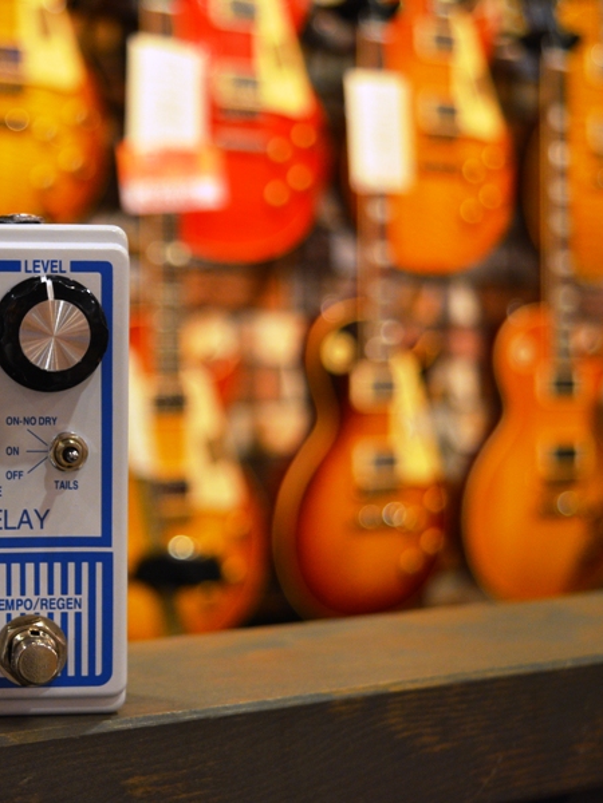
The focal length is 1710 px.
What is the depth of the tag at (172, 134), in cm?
220.0
